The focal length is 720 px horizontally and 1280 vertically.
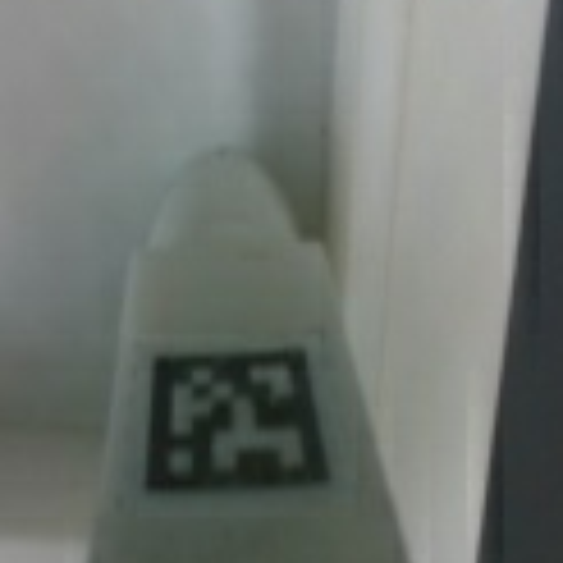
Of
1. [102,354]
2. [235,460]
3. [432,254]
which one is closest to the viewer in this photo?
[235,460]

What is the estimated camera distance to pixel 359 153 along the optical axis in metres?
0.12

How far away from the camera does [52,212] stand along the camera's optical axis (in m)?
0.14

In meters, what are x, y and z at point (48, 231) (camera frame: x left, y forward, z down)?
(0.045, 0.137, -0.006)

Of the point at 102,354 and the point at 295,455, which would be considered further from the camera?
the point at 102,354

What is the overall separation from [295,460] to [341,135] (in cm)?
5.6

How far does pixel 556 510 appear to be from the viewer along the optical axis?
0.17m

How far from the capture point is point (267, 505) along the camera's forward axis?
2.92 inches

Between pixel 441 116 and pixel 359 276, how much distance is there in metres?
0.02

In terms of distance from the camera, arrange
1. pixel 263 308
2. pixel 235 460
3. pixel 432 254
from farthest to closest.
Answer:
pixel 432 254
pixel 263 308
pixel 235 460

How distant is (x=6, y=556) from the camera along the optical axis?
12.1 cm

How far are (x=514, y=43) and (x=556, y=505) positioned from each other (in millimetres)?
75

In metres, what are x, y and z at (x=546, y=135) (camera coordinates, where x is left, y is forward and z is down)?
(-0.052, 0.149, -0.016)

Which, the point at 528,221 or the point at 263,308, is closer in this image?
the point at 263,308

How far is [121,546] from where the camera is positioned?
2.73 inches

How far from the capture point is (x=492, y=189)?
118 mm

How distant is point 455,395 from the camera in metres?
0.12

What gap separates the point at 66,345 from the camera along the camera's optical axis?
14.1 cm

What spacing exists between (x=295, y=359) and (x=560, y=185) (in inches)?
3.24

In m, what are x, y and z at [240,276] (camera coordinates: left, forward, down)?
(0.006, 0.104, 0.000)

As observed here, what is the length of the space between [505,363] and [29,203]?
0.10m

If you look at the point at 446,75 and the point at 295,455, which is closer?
the point at 295,455
